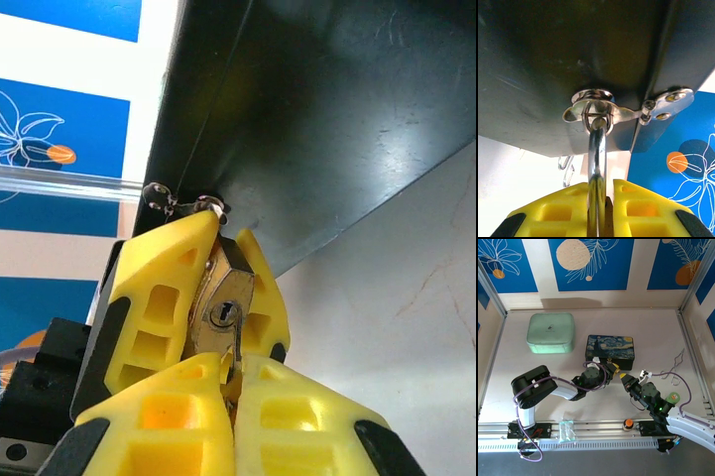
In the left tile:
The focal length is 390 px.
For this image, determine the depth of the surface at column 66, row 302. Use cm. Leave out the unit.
79.5
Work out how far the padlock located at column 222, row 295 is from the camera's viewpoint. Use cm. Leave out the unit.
10.7
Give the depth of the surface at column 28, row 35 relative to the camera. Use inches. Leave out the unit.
23.3
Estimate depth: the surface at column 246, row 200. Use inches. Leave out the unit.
6.4
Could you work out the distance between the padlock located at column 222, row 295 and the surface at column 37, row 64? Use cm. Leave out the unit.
70.0
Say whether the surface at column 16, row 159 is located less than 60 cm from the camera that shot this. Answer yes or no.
No.
